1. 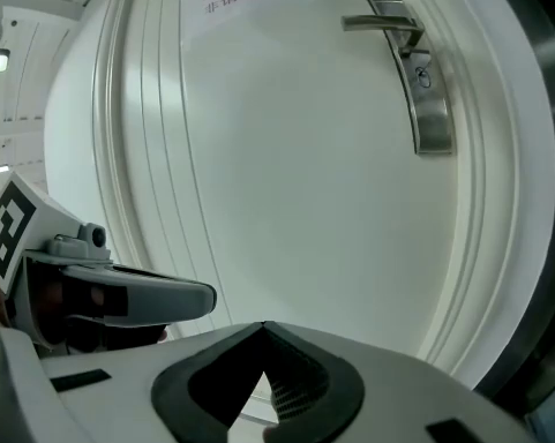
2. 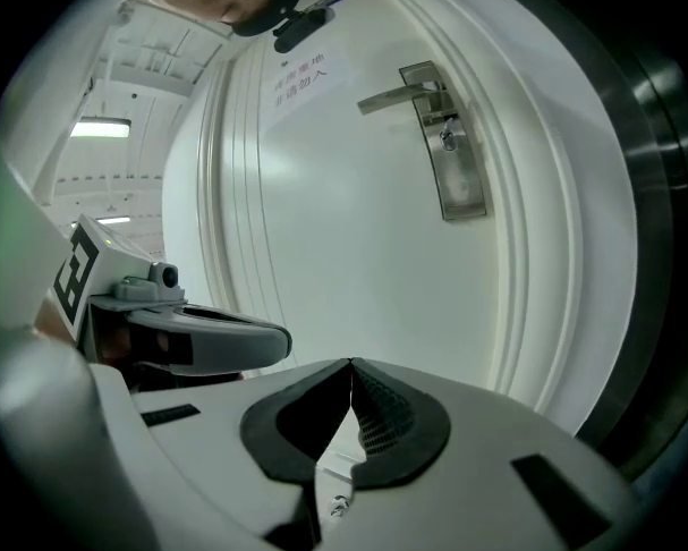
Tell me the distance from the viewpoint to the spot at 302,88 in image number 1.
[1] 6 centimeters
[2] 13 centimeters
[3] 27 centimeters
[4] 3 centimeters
3
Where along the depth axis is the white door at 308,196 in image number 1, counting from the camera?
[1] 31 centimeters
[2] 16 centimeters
1
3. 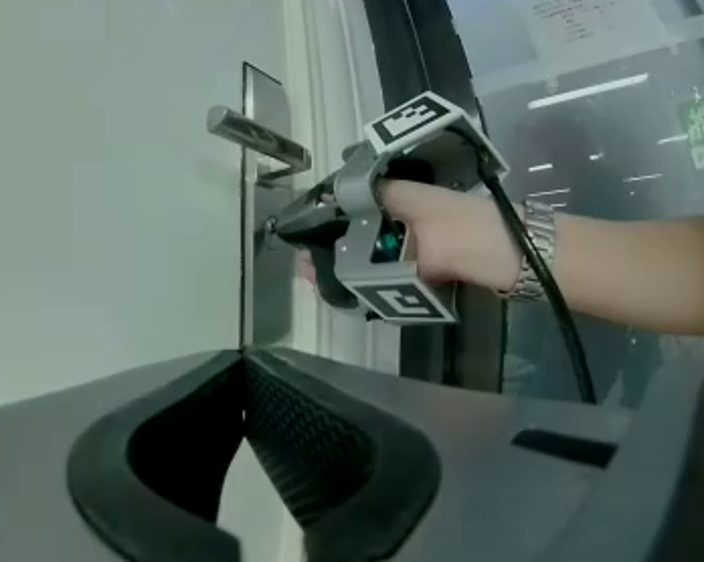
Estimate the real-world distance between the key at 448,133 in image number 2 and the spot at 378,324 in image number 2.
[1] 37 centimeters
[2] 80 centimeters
1
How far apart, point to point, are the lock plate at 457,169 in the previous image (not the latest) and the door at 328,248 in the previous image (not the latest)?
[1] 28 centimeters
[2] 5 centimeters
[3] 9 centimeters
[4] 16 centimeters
1
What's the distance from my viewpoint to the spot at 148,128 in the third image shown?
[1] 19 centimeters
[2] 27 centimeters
1
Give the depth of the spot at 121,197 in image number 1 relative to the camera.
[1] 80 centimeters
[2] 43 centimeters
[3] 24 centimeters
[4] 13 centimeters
2
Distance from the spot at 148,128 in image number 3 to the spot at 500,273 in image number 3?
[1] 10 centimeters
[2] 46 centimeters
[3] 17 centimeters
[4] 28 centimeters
4
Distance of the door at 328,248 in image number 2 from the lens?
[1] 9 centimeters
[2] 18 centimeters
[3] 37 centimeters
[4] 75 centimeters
3
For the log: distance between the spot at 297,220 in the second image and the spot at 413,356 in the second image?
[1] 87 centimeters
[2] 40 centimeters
2
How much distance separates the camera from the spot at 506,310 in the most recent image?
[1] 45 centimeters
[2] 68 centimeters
2
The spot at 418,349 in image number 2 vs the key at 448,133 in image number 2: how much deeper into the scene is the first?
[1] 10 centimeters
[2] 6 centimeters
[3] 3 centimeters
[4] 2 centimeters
1
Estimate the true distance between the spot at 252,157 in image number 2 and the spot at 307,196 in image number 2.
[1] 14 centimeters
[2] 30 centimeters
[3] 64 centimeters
2
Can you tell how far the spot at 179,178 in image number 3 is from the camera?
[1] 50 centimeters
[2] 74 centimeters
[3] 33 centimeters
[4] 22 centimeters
4
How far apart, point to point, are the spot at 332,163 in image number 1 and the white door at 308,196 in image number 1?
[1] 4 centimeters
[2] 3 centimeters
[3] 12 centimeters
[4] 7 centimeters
4
